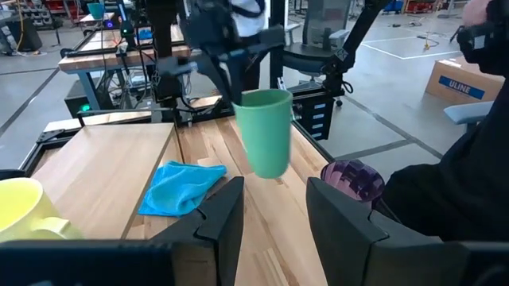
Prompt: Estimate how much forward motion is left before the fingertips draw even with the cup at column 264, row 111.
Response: That'd be 26.6 cm.

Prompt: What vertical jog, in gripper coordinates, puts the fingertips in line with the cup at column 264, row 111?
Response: It's 2.5 cm down.

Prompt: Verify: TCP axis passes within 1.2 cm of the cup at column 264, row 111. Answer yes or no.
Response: No

